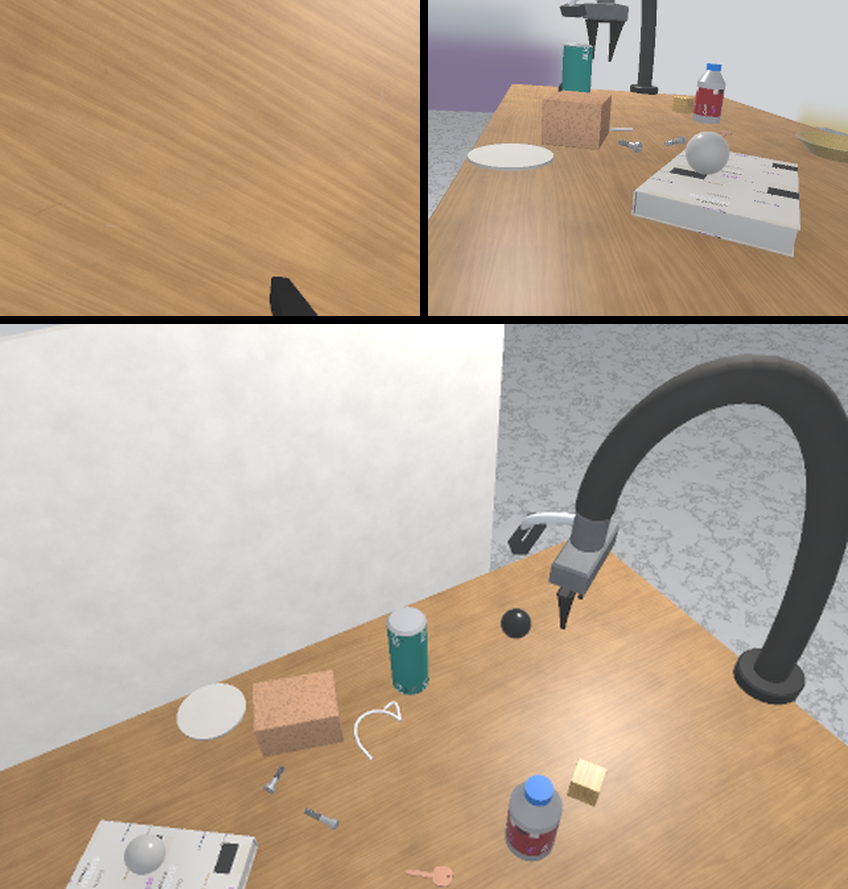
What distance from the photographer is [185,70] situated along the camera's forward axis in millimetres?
195

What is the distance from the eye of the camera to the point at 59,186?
8.31 inches

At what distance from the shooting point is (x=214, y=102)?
0.661 feet

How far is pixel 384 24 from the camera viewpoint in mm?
194

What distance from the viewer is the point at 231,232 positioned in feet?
0.74

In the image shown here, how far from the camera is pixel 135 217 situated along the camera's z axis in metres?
0.22

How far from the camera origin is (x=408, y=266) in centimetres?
24.2

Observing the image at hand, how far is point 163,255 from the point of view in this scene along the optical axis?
9.03 inches
